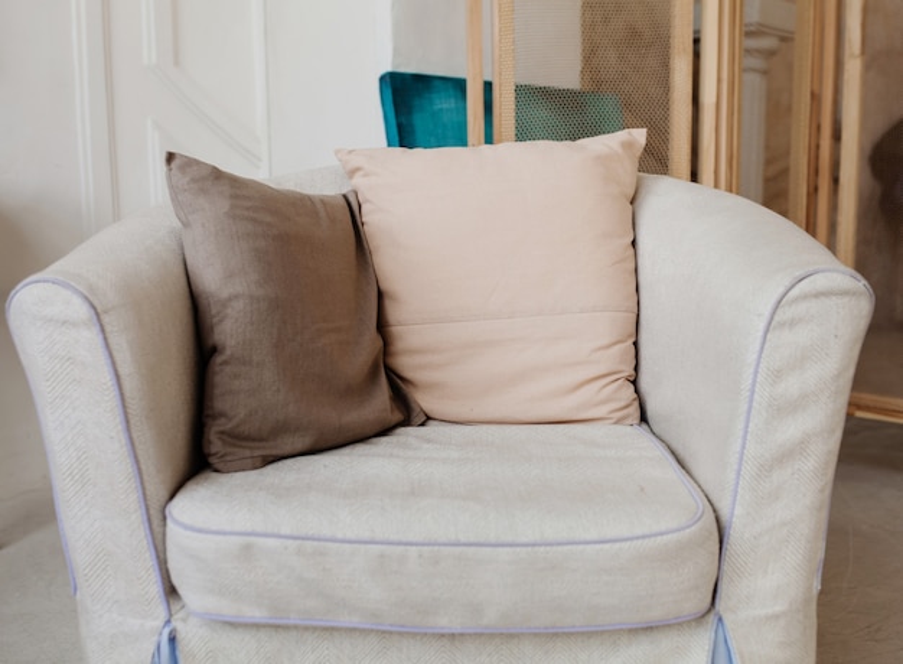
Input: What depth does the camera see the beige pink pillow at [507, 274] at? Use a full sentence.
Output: The z-distance from the camera to the beige pink pillow at [507, 274] is 1.80 meters.
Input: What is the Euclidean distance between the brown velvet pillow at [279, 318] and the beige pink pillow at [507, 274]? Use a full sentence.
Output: The distance separating the brown velvet pillow at [279, 318] and the beige pink pillow at [507, 274] is roughly 0.30 meters.
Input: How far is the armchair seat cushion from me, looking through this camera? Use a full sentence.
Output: The camera sees the armchair seat cushion at a depth of 1.46 meters.
